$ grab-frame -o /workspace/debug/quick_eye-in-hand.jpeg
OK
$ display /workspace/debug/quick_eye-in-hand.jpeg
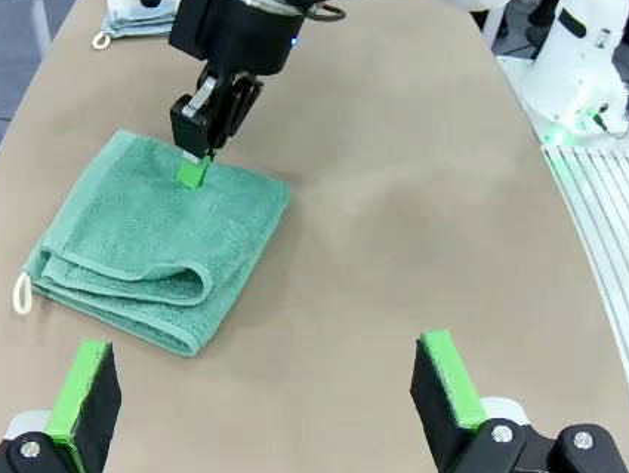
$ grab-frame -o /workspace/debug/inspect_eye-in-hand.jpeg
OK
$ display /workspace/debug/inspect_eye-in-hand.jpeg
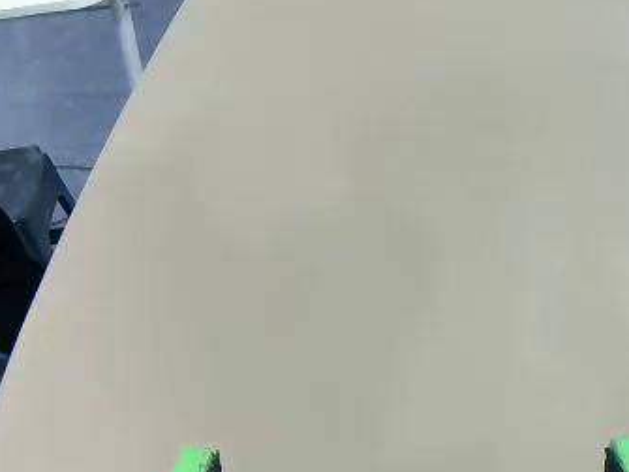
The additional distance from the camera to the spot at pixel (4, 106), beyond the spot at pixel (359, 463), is 195.3 cm.
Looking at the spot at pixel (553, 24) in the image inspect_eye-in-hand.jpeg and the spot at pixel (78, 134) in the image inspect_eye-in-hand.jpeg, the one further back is the spot at pixel (78, 134) in the image inspect_eye-in-hand.jpeg.
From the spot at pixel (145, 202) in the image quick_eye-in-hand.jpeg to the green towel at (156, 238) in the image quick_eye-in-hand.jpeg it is 3.9 cm.
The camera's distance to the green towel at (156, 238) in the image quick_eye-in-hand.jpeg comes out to 44.1 cm.
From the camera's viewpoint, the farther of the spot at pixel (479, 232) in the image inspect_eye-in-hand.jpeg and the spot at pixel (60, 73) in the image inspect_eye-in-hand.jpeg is the spot at pixel (60, 73) in the image inspect_eye-in-hand.jpeg.
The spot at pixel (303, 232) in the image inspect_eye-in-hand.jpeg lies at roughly 51.8 cm from the camera.
